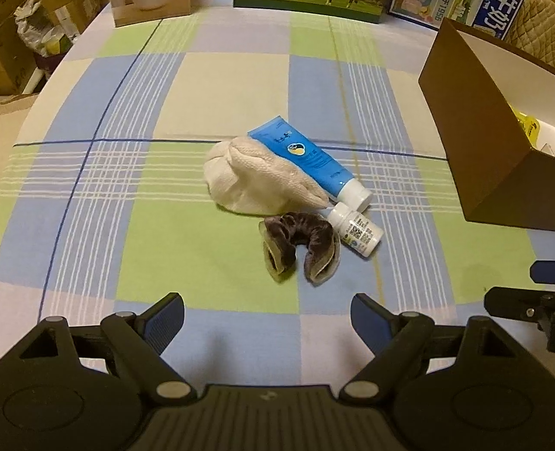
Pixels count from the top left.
[INFO] shallower of the brown box at (504, 171) and the spot at pixel (337, 29): the brown box at (504, 171)
[INFO] measured depth of the spot at pixel (206, 297): 24 cm
[INFO] distance camera to the spot at pixel (376, 175): 32 cm
